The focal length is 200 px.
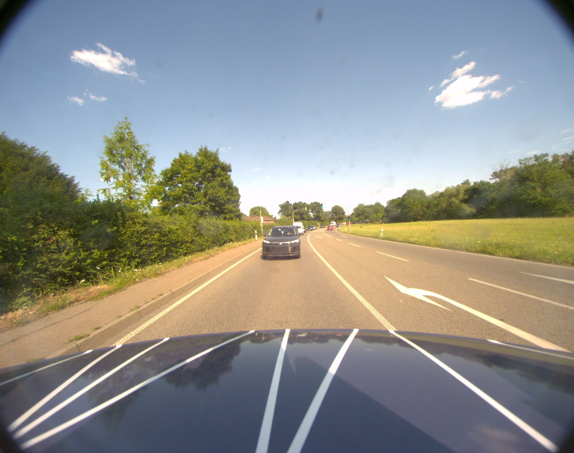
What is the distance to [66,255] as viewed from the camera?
4701 millimetres

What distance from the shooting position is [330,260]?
9.64 m

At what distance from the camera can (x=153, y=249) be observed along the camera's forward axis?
7.63 m

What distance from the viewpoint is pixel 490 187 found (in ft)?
199

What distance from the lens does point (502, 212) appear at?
4929 centimetres

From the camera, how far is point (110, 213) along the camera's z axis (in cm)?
652

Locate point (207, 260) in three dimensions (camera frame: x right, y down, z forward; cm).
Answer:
(-396, 157, 985)

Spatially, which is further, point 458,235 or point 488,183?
point 488,183

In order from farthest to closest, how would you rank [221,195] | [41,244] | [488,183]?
1. [488,183]
2. [221,195]
3. [41,244]

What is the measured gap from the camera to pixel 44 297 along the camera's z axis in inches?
168

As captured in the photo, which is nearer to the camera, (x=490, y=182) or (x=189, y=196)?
(x=189, y=196)

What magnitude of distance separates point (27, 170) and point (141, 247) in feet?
34.0

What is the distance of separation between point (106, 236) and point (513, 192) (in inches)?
2745

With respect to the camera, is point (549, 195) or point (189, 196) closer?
point (189, 196)

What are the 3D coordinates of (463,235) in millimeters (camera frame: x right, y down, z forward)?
(14172, 571, 16287)

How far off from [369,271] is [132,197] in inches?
572

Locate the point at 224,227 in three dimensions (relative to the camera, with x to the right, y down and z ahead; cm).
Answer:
(-507, -8, 1613)

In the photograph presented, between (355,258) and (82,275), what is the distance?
32.1 ft

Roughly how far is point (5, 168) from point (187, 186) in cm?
1039

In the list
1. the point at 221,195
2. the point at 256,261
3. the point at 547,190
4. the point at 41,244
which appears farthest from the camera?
the point at 547,190

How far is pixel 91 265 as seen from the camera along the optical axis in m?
5.37

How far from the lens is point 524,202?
143 ft

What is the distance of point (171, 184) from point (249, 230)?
30.2 ft
